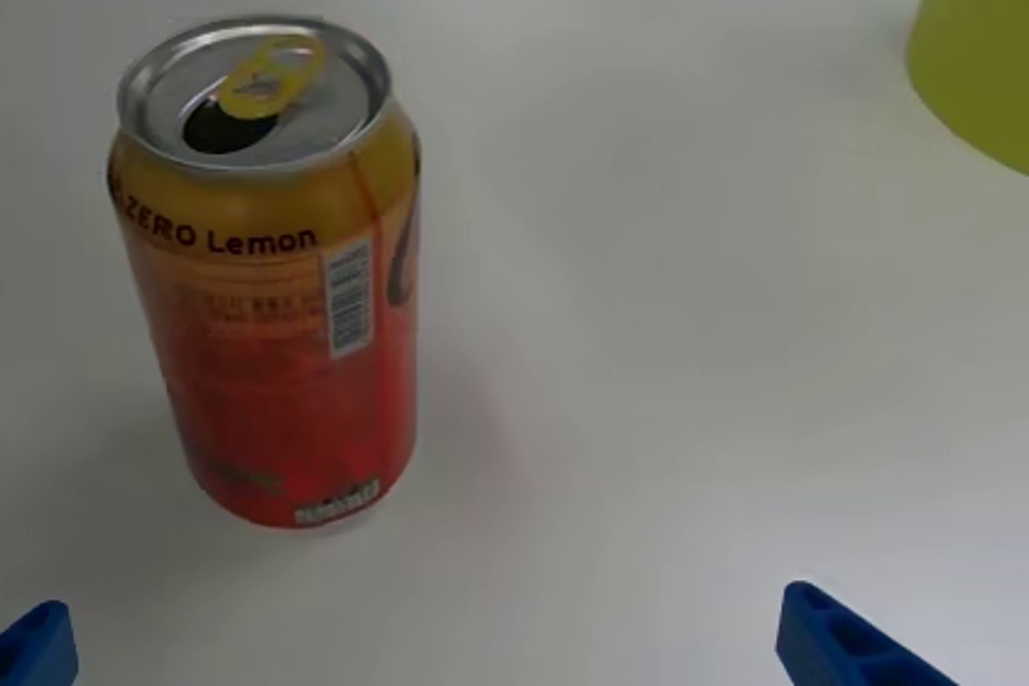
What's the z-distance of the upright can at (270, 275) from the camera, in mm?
About 188 mm
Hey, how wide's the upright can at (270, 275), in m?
About 0.061 m
